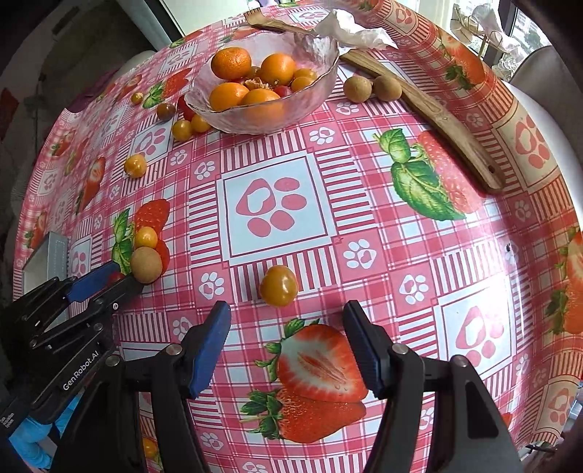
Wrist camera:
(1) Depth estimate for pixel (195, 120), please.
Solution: 0.166m.
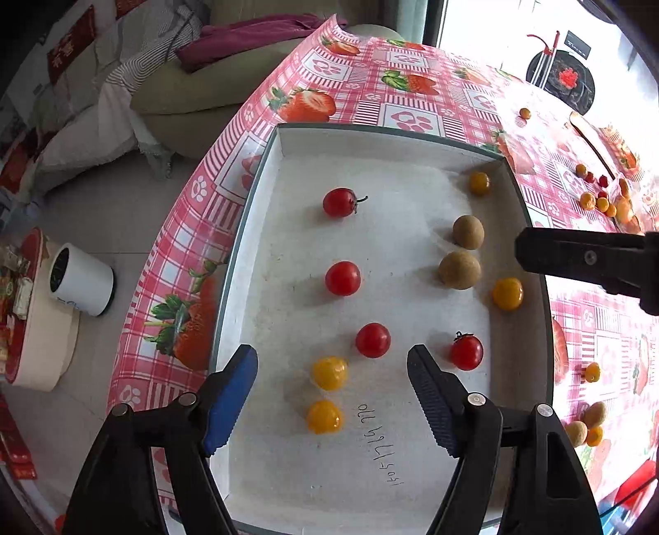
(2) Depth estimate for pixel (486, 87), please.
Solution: 0.283m.
